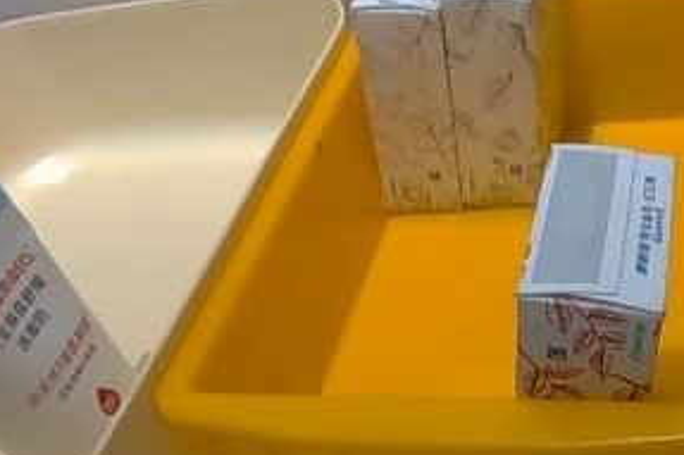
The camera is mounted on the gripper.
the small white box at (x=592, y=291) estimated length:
2.7 inches.
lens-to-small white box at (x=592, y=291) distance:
8.6 inches.
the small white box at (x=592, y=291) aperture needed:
1.3 inches.
